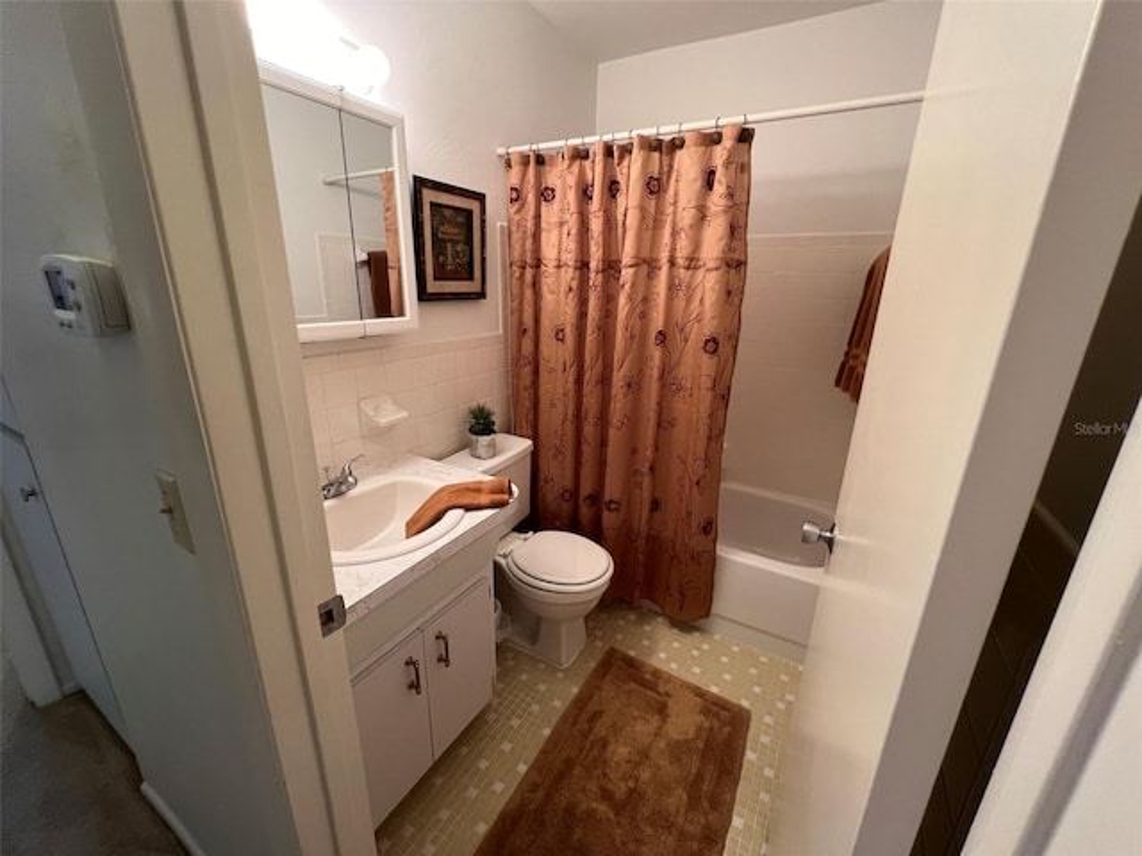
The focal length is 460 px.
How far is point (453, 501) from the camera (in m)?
1.236
